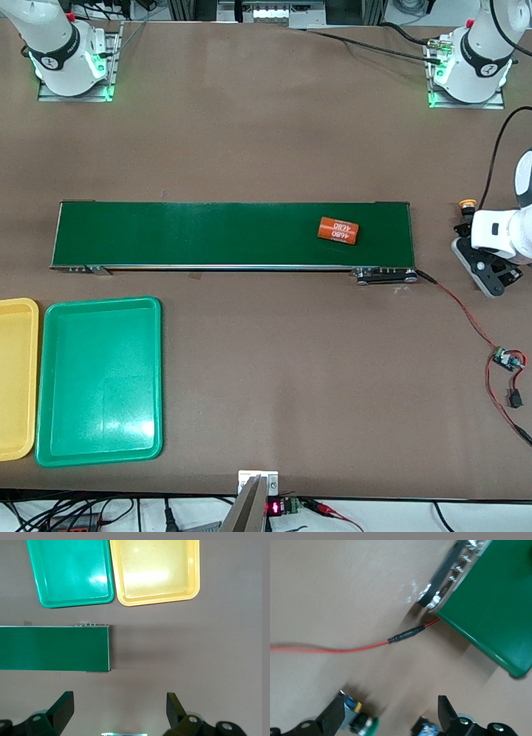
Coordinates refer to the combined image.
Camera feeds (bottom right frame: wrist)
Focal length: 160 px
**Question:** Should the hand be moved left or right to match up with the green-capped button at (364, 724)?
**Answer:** Left, that's it.

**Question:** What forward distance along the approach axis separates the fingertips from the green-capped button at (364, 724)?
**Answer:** Something like 5.7 centimeters.

